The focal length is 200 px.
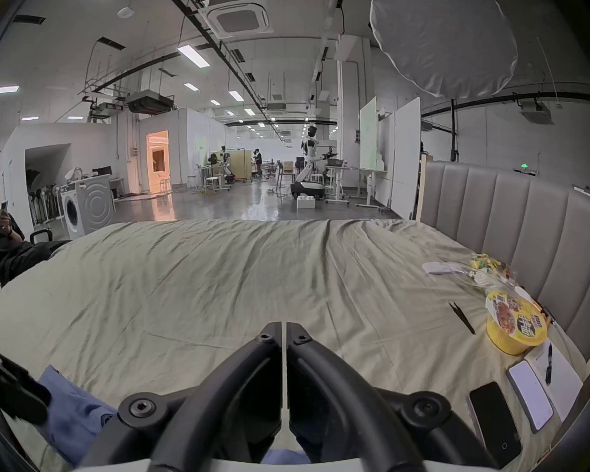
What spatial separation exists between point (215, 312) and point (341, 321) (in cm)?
24.8

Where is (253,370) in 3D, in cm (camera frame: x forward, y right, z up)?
(6.6, -1.6, -5.2)

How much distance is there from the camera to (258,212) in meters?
3.422

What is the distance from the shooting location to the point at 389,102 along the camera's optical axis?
237.35 inches

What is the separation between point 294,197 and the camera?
13.681 feet

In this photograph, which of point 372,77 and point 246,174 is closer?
point 372,77

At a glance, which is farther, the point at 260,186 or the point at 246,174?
the point at 246,174

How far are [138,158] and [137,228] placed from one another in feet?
24.991

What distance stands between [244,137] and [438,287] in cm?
790.3

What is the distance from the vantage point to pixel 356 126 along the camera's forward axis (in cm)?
519.0

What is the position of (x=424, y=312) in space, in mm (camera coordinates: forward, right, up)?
(364, 284, -163)

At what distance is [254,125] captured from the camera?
6.860 m

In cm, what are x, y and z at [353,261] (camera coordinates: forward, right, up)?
(59.3, 17.6, -7.6)

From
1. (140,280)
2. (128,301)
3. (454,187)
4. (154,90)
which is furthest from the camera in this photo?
(154,90)

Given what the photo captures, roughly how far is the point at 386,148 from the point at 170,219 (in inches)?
164.05

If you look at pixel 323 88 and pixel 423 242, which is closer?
pixel 423 242

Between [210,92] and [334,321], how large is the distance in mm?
8563

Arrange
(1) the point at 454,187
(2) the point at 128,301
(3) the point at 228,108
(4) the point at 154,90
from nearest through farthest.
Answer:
(2) the point at 128,301, (1) the point at 454,187, (4) the point at 154,90, (3) the point at 228,108

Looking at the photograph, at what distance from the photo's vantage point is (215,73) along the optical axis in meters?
5.179

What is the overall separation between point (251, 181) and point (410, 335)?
7.234 m

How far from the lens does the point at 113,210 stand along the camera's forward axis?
197.1cm

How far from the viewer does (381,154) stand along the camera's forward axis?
11.608 ft

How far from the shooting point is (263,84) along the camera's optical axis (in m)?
6.549
